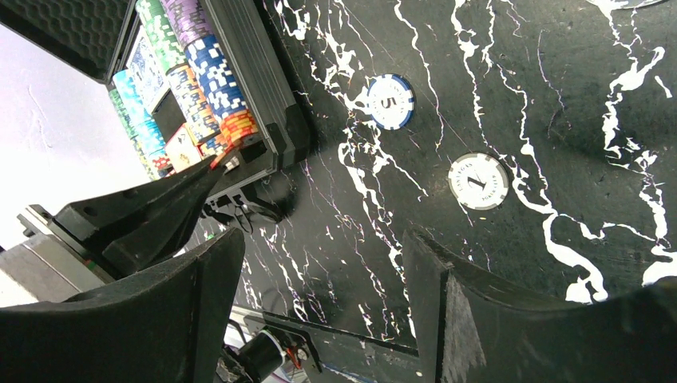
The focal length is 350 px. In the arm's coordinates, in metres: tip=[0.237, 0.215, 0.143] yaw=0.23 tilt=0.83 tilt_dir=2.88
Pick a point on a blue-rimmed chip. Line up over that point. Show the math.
Blue-rimmed chip: pixel (391, 100)
Spot straight below the gripper: (459, 152)
Gap right in the picture ≈ -0.055 m
Gap up in the picture ≈ 0.026 m
Picture right, in the arm's axes = (cos(yaw), sin(yaw)) = (cos(0.23), sin(0.23)) = (0.974, 0.228)
Picture up, in the arm's axes = (-sin(yaw), cos(yaw)) = (-0.228, 0.974)
Move = gap right × picture right + gap up × picture up = -0.055 × (0.974, 0.228) + 0.026 × (-0.228, 0.974) = (-0.059, 0.013) m
Target = tip + move = (0.237, 0.215) + (-0.059, 0.013) = (0.178, 0.228) m
Length of the move = √((-0.059)² + 0.013²) = 0.060 m
Lined up before moving (within 0.02 m)? 0.060 ≥ 0.02, so no
